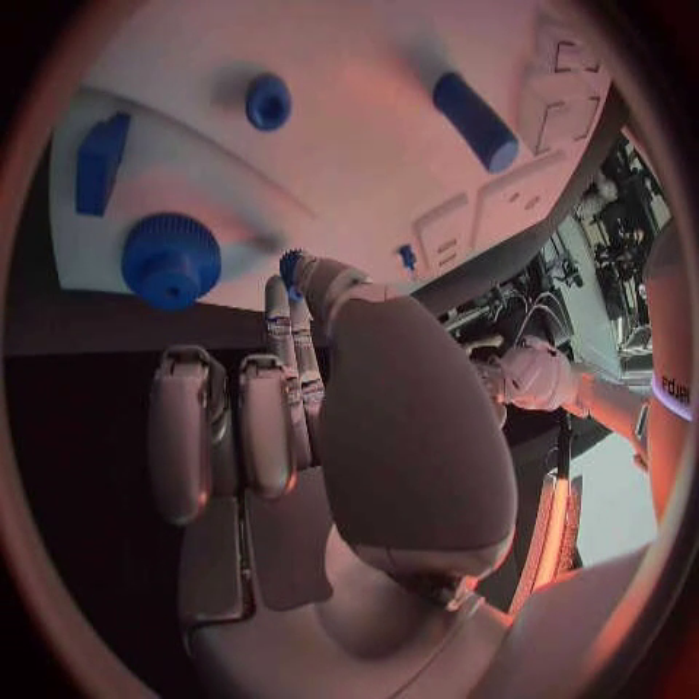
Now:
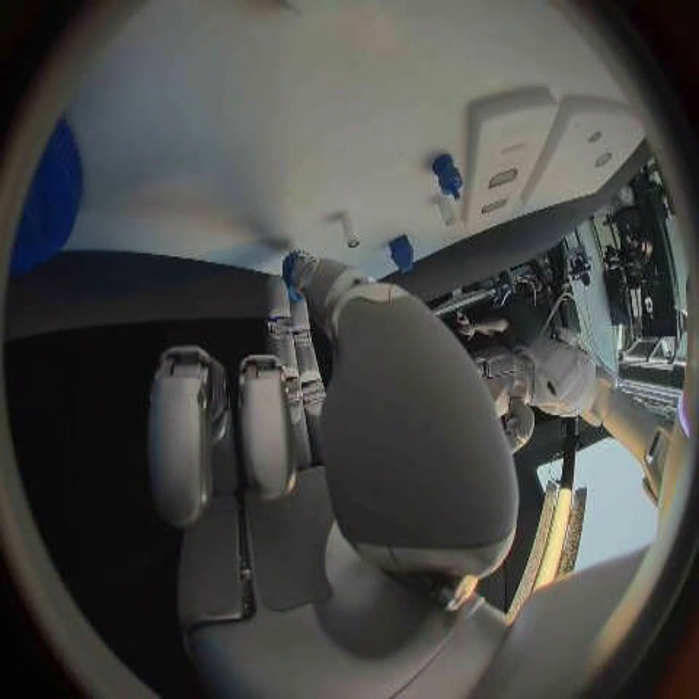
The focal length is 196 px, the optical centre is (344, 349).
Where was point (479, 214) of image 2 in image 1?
[438, 266]
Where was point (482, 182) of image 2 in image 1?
[432, 253]
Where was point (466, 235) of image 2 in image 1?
[434, 278]
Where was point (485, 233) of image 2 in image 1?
[452, 272]
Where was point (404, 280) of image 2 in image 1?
hidden
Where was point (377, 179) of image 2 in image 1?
[366, 266]
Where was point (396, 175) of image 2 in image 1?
[377, 262]
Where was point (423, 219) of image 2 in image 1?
[398, 277]
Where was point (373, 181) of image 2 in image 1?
[363, 267]
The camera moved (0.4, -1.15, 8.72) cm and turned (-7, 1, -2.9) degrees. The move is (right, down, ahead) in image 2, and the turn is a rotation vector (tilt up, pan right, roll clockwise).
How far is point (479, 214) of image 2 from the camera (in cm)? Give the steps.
Match in image 1: (438, 266)
Lens distortion: too large to triangulate
Depth ≈ 13.6 cm
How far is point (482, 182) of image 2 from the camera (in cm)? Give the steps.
Match in image 1: (432, 253)
Lens distortion: too large to triangulate
Depth ≈ 9.6 cm
